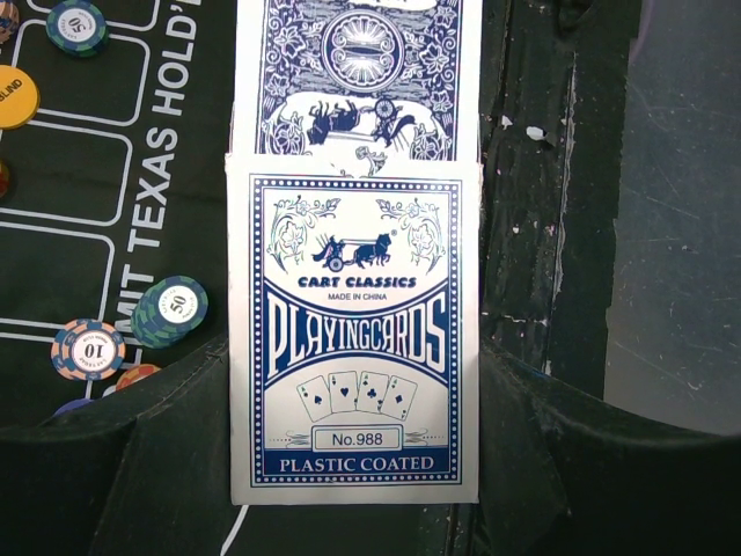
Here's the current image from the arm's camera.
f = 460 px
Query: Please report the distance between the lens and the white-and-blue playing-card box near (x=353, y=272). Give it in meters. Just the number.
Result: 0.114
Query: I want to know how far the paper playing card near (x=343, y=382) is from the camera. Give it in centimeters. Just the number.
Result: 11.2
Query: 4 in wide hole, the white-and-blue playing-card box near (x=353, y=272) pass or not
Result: Yes.
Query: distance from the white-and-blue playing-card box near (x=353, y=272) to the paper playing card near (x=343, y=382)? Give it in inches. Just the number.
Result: 1.1
